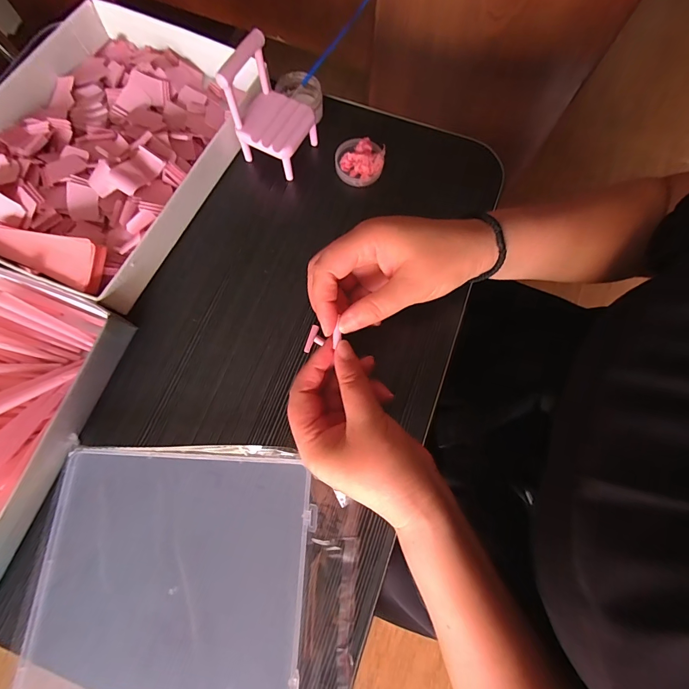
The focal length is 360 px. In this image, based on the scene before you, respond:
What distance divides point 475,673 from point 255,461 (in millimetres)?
202

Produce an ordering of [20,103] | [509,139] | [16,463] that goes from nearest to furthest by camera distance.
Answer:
1. [16,463]
2. [20,103]
3. [509,139]

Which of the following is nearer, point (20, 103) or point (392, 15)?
point (20, 103)

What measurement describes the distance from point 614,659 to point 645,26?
1.80 meters

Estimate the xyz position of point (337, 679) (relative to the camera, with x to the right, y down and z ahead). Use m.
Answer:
(-0.005, 0.244, 0.261)

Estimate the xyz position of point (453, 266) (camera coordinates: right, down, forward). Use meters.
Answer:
(0.074, -0.054, 0.245)

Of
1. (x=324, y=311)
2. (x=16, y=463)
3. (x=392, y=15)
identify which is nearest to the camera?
(x=324, y=311)

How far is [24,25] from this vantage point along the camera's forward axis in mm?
910

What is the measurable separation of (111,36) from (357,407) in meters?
0.54

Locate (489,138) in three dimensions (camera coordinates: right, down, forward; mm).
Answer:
(290, -412, 715)

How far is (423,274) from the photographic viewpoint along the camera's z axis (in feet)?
0.80

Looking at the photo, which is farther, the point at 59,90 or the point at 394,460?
the point at 59,90

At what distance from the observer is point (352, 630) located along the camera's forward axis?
0.889ft

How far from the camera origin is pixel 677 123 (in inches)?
52.02

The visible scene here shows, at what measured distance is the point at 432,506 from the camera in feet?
0.73

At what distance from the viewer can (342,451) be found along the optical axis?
9.27 inches

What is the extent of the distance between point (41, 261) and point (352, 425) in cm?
31.2

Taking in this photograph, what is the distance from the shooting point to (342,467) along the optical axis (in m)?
0.23

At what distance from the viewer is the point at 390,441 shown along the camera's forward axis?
0.23 m

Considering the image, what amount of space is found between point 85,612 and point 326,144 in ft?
1.62

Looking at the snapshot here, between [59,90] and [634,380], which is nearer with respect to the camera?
[634,380]

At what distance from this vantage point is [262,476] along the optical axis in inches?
11.62

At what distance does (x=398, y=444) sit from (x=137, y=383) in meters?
0.24
